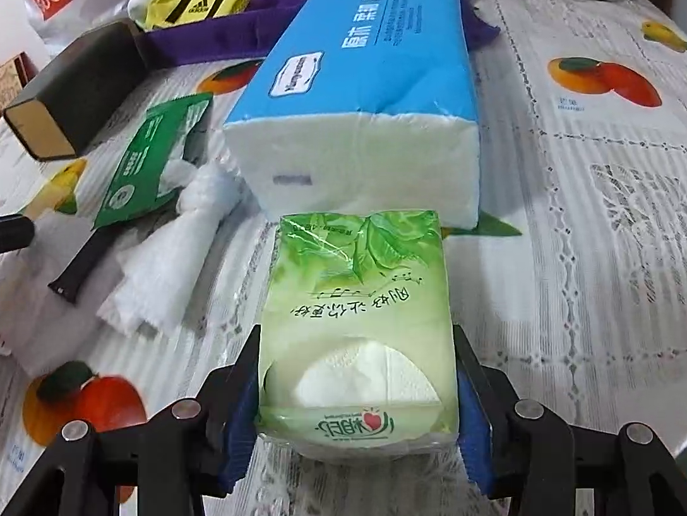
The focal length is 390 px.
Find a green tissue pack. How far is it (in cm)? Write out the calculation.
Position in the image: (357, 346)
Endpoints: (260, 337), (451, 333)
Apparent span = sqrt((451 - 260)^2 + (337 - 333)^2) = 191 px
Actual span ≈ 5.1 cm
Distance = focal length * actual span / apparent span = 390 * 5.1 / 191 = 10.4 cm
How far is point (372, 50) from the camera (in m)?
0.133
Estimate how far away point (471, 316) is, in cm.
12.8
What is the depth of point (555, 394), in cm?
10.6
